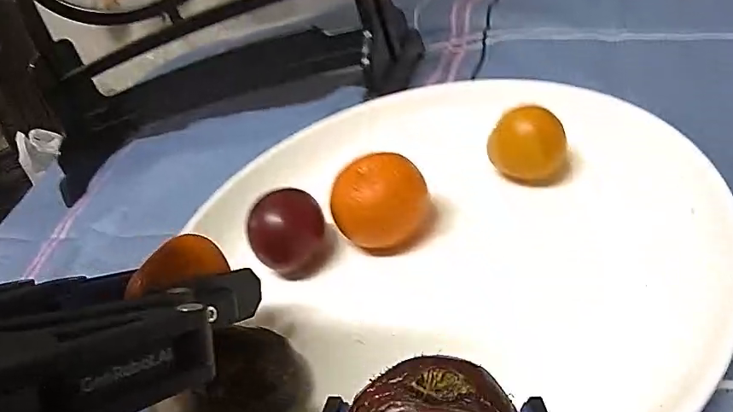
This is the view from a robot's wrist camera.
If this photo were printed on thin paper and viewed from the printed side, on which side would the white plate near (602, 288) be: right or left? Right
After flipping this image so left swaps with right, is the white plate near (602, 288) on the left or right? Left
